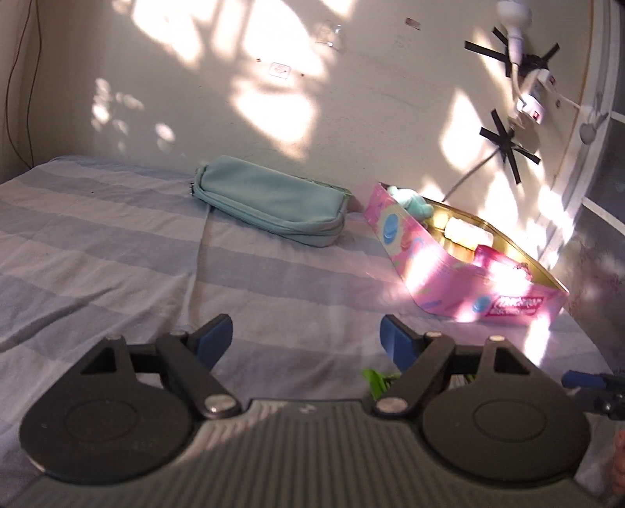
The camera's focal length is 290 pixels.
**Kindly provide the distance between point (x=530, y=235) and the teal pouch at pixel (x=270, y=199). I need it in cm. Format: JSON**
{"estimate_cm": 73.7}

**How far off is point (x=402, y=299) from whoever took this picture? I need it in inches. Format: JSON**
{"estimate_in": 12.4}

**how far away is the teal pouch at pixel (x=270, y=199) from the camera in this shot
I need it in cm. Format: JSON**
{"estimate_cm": 38.4}

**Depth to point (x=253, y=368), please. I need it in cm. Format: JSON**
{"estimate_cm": 18.8}

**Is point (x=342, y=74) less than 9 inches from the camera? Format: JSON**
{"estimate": false}

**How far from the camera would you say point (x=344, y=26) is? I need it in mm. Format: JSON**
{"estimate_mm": 378}

